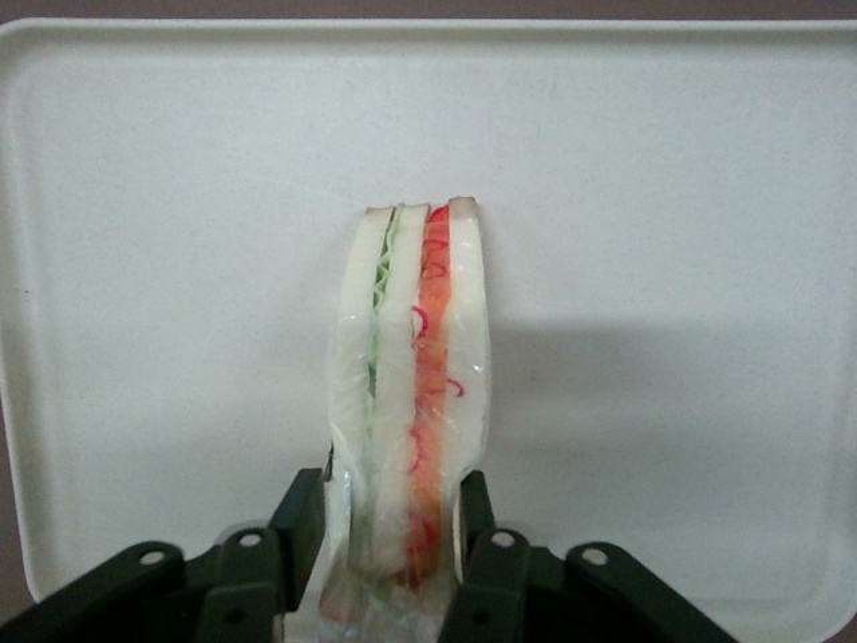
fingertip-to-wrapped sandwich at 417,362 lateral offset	Right 0.8 cm
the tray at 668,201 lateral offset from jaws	Right 10.7 cm
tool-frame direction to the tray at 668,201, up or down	Up
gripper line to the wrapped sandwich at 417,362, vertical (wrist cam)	Up 4.5 cm
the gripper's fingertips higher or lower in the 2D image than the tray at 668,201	Lower
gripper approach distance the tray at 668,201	5.8 cm
